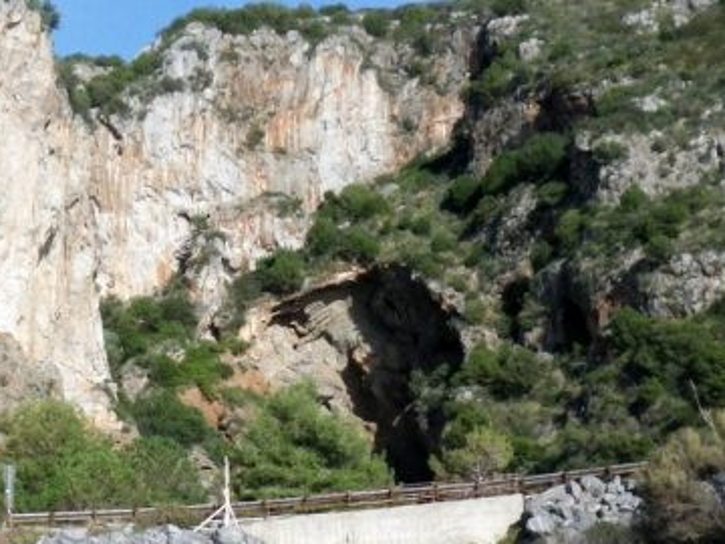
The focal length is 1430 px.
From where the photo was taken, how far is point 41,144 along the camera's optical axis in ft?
204

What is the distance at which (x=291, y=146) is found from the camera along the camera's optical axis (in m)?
78.1

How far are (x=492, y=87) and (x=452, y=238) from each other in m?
9.82

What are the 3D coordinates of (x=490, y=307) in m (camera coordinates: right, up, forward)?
(5.75, -1.60, 65.66)

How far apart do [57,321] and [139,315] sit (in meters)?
8.77

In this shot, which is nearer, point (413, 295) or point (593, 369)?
point (593, 369)

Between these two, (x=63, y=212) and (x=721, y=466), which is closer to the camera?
(x=721, y=466)

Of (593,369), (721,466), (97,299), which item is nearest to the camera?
(721,466)

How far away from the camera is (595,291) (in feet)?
194

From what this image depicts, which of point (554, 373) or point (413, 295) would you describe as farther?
point (413, 295)

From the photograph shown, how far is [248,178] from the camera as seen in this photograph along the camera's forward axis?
76.3 meters

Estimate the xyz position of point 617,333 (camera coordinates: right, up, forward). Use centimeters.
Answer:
(966, -234, 5574)

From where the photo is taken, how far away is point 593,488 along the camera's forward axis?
3690cm

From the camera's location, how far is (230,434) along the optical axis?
65331 millimetres

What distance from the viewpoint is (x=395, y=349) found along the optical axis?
236 ft

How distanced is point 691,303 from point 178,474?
21245mm

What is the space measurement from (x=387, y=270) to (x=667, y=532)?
40.4 metres

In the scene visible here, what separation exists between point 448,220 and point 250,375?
12.7 meters

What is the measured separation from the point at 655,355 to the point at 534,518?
17.5 metres

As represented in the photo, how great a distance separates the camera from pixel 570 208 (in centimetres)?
6602

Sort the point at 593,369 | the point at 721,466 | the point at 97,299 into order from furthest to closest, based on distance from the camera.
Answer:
the point at 97,299
the point at 593,369
the point at 721,466

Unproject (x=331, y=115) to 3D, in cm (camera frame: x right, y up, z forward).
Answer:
(-174, 861, 7915)

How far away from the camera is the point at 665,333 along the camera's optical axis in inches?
2095
